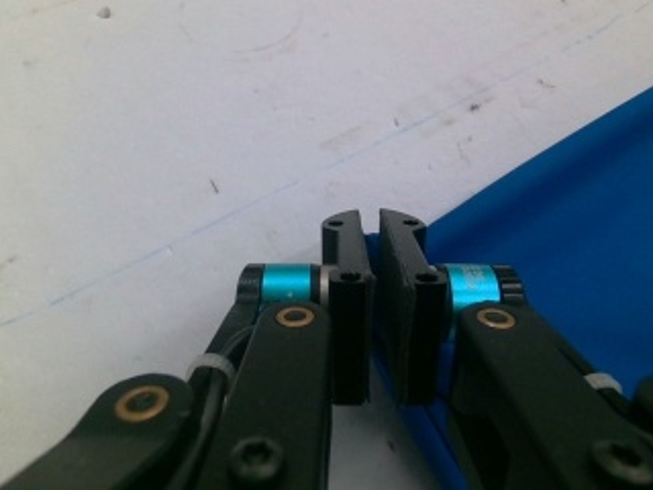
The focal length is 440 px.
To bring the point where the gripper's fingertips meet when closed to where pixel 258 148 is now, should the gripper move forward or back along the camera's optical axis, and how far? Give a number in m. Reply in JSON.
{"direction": "forward", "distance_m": 0.035}

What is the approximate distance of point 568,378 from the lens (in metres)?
0.060

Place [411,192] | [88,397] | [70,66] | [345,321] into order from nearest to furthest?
[345,321] → [88,397] → [411,192] → [70,66]

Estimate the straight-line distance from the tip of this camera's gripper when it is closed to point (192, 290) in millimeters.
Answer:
50

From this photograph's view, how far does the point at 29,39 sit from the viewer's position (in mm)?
171

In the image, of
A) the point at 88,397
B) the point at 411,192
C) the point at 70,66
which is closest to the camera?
the point at 88,397

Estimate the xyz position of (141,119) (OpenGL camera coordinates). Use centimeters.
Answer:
(-6.3, 4.3, -15.2)

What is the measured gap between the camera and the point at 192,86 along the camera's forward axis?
0.160 metres

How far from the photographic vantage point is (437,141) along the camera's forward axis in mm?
150

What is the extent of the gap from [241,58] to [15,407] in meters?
0.133

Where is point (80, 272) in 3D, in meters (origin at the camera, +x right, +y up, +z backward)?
(-0.068, -0.008, -0.123)

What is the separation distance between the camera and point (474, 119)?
0.512ft

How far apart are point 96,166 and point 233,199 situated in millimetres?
46

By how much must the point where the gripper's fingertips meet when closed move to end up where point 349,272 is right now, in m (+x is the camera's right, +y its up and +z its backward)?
(-0.007, -0.003, 0.028)

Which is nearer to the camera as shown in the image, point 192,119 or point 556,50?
point 192,119

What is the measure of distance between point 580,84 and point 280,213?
126 millimetres

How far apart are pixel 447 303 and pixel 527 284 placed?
0.121 ft

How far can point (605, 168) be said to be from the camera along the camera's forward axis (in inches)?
5.32

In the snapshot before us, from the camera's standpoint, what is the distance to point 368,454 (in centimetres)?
10.3

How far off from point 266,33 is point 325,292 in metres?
0.132

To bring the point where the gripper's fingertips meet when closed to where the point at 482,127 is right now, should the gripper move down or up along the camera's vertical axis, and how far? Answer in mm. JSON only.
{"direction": "up", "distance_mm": 43}

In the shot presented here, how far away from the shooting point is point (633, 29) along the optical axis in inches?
7.26

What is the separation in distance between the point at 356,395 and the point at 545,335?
0.125ft

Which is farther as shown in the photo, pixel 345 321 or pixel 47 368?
pixel 47 368

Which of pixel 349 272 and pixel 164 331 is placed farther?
pixel 164 331

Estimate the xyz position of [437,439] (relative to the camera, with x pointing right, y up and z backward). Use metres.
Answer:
(0.022, -0.039, -0.088)

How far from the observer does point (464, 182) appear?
14.2 cm
